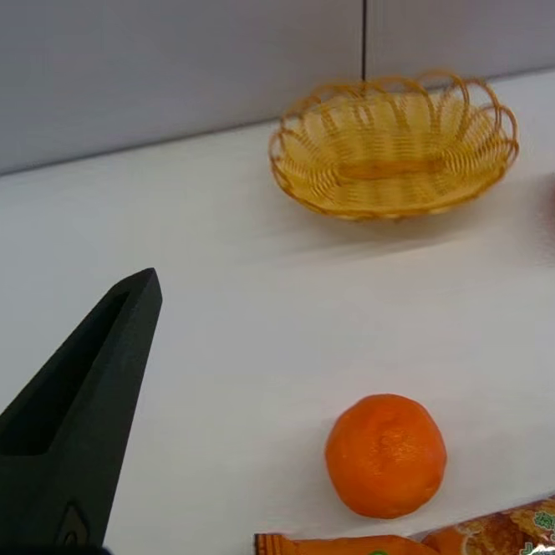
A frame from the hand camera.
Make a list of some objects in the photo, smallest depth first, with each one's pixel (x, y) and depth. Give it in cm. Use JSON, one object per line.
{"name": "orange fruit", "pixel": [385, 455], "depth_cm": 30.8}
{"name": "yellow wicker basket", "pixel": [390, 148], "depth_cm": 43.4}

